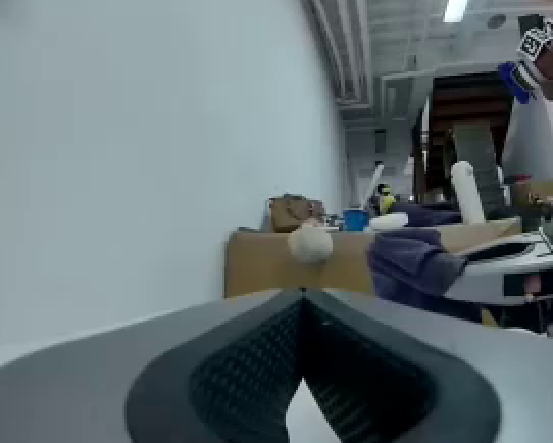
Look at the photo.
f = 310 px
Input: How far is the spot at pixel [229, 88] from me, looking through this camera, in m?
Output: It's about 0.946 m away.
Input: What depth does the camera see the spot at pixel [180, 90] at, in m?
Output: Depth: 0.698 m.
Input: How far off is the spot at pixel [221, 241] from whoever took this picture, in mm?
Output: That's 917 mm.
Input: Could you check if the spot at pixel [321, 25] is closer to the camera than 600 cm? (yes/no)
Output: Yes
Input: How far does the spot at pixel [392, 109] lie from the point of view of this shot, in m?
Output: 3.409 m or so.
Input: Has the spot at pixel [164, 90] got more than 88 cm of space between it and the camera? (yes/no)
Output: No
